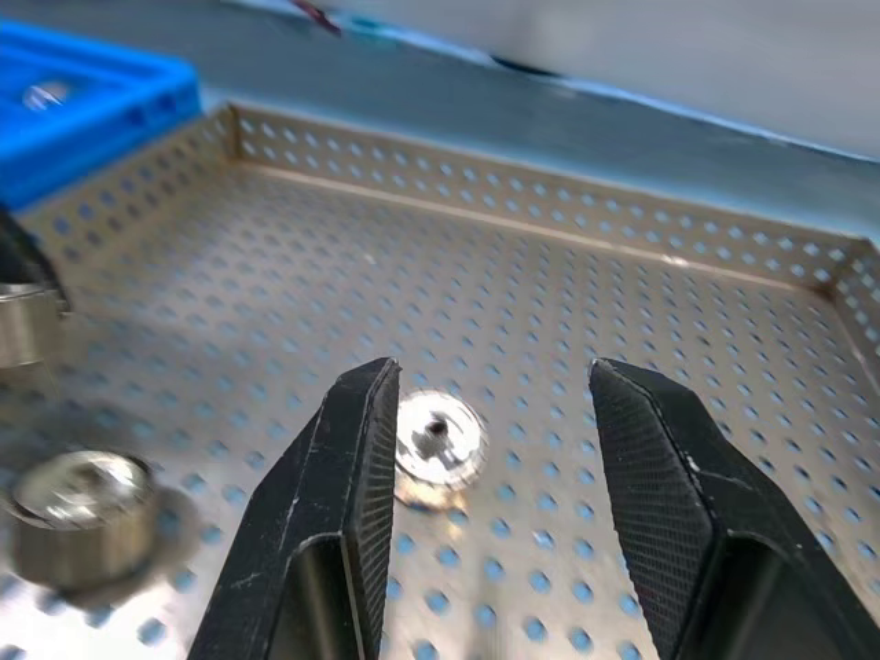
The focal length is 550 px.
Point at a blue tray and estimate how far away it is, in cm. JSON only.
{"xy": [52, 140], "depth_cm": 23.7}
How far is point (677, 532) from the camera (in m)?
0.068
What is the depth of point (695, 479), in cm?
6.5
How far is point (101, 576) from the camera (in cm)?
15.3
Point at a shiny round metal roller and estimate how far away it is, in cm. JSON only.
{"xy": [84, 508], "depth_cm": 15.2}
